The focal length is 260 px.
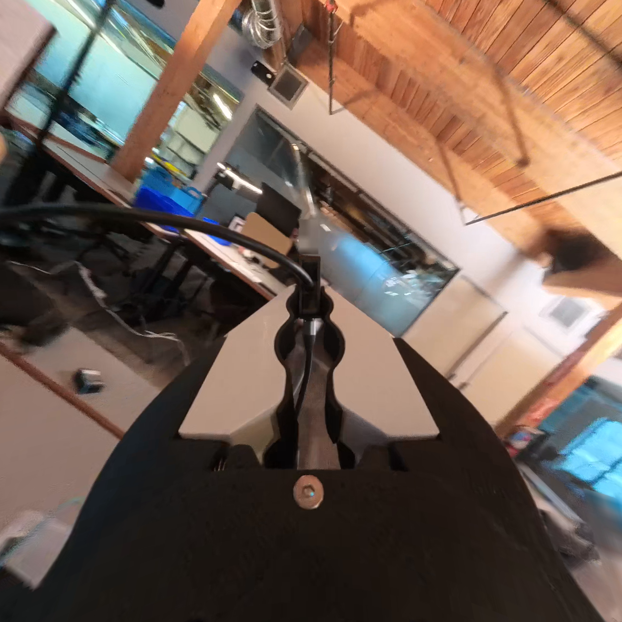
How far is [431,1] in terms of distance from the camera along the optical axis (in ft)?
6.96

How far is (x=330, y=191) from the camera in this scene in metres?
3.85

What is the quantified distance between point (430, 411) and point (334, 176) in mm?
4215

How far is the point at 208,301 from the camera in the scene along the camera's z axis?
326.8 centimetres

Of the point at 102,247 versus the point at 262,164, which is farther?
the point at 262,164

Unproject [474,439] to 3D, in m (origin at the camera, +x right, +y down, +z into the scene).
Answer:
(0.039, 0.031, 0.063)

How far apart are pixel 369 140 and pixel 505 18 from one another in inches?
69.72

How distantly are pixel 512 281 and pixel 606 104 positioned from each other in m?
2.23

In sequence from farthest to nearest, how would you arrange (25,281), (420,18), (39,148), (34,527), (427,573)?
(420,18) > (39,148) > (25,281) > (34,527) > (427,573)

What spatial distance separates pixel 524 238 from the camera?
3.54 m

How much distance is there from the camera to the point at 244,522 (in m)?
0.05

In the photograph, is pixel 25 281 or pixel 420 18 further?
pixel 420 18

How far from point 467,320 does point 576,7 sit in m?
3.14

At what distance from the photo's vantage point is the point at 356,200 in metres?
3.82

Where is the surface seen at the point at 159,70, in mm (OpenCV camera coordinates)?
(-2158, -3420, 3711)

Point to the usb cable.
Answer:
(309,286)

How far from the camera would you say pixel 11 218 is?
0.335 feet

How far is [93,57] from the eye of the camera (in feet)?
11.98
